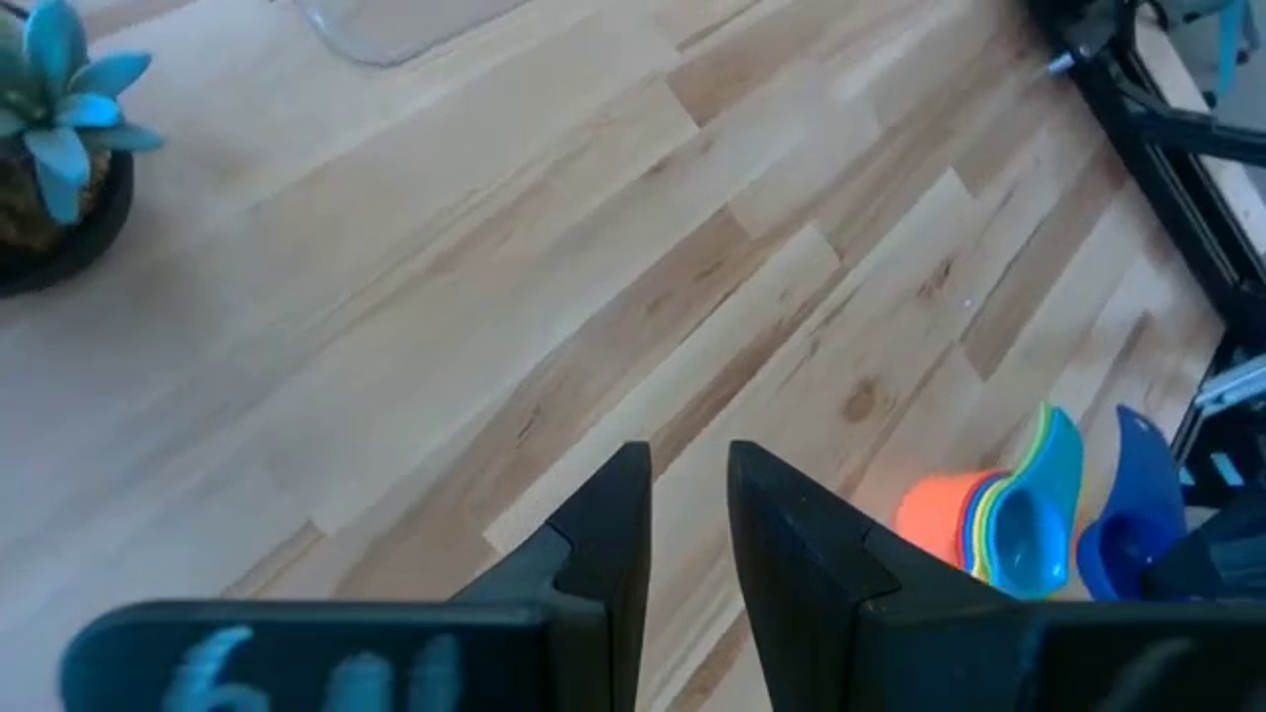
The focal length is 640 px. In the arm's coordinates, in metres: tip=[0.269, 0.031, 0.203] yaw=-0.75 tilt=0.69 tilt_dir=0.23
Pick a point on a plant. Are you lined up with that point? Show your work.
Plant: pixel (64, 121)
Going straight down, the gripper lands at: (468, 490)
Error right in the picture: about -0.136 m
Error up in the picture: about 0.102 m
Picture right, in the arm's axes = (cos(yaw), sin(yaw)) = (cos(-0.75), sin(-0.75)) = (0.732, -0.682)
Picture up, in the arm's axes = (-sin(yaw), cos(yaw)) = (0.682, 0.732)
Move = error right * picture right + error up * picture up = -0.136 * (0.732, -0.682) + 0.102 * (0.682, 0.732) = (-0.030, 0.167) m
Target = tip + move = (0.269, 0.031) + (-0.030, 0.167) = (0.239, 0.198) m
Distance to move = sqrt((-0.030)^2 + 0.167^2) = 0.170 m
Lined up (within 0.02 m)? 0.170 >= 0.02, so no
